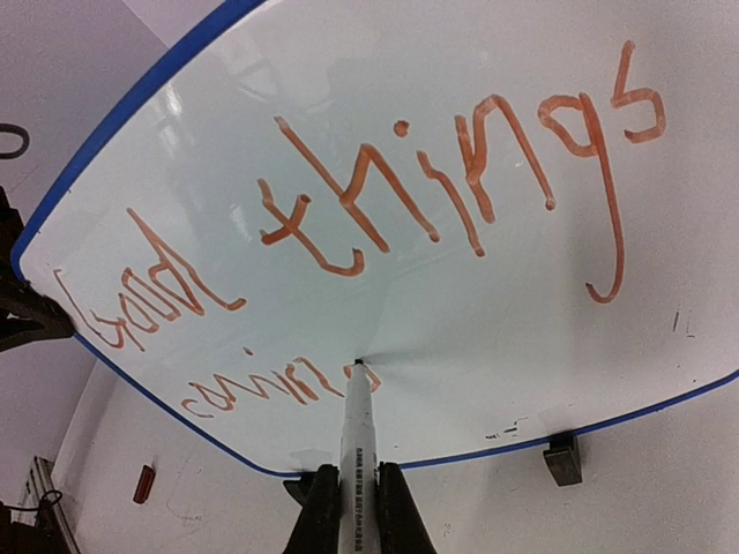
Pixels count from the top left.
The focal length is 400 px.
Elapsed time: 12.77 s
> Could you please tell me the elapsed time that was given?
The elapsed time given is 12.77 s.
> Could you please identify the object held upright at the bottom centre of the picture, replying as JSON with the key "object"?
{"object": "white marker"}
> Check whether the distance from the camera to the spot at (559, 362) is below 34 cm.
Yes
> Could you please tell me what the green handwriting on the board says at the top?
The handwriting is actually orange-red rather than green, and its larger words read "Good things".
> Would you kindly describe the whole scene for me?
A gripper holds a pen-like tool up against a shiny board on a pale wall, seen at a tilted, distorted angle. There is handwriting in orange-red ink across the board. A few small items and some dark equipment are visible around the edges.
> For the spot at (628, 346) and the white marker @ (356, 444), which is farther from the camera? Answer in a sentence.
The spot at (628, 346) is the more distant one.
